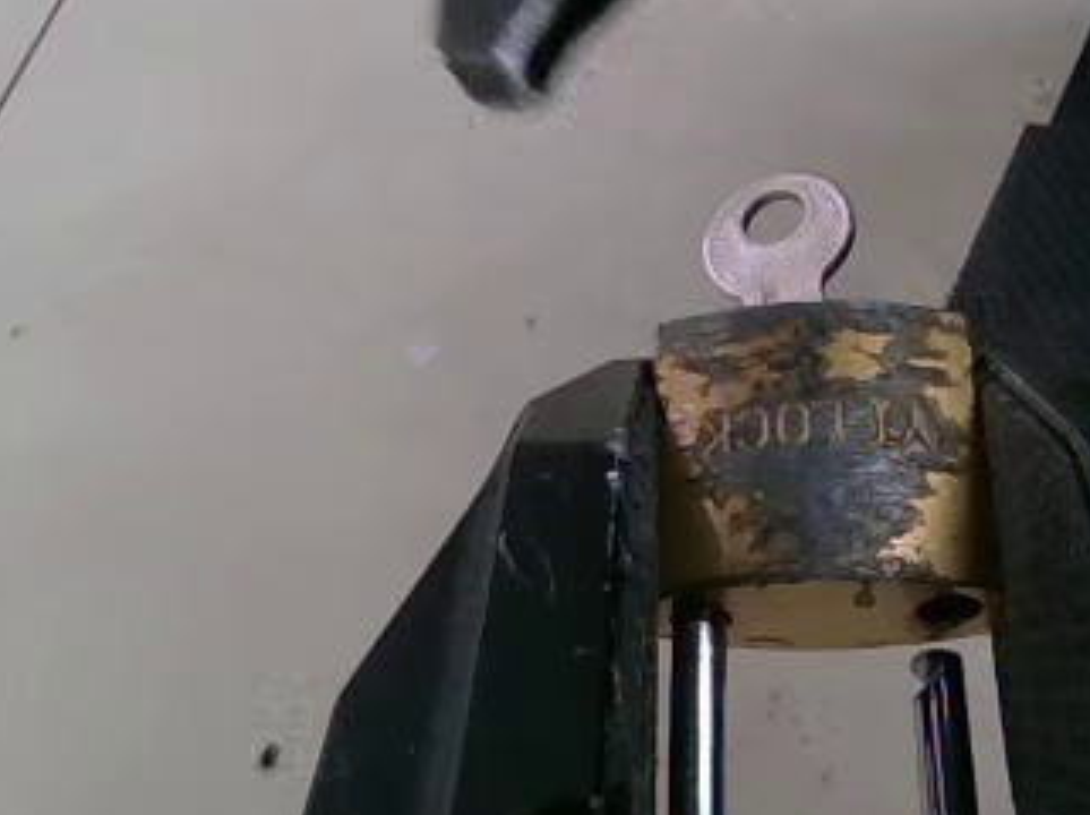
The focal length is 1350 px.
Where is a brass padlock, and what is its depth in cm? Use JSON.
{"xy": [826, 487], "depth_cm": 8.9}
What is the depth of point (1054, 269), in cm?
12.2
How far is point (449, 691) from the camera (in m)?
0.065
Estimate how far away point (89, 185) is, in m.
0.249
